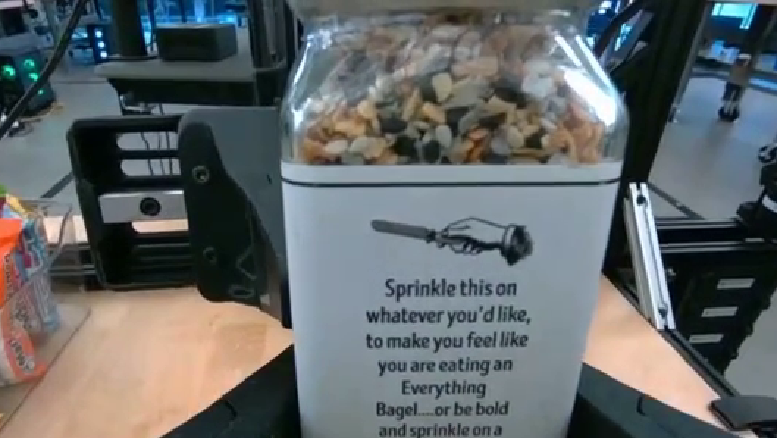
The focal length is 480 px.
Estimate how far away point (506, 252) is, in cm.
6.1
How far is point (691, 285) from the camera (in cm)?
56.1
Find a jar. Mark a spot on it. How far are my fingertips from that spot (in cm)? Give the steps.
Where the fingertips would meet: at (410, 353), depth ≈ 11.0 cm
Jar: at (451, 296), depth ≈ 6.3 cm
Forward = object depth - fingertip depth = 6.3 - 11.0 = -4.7 cm
Right of the fingertips ≈ 0.1 cm
Down from the fingertips ≈ -1.6 cm
Total distance = √(forward² + right² + down²) = √((-4.7)² + 0.1² + (-1.6)²) = 5.0 cm
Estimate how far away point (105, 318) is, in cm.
45.5
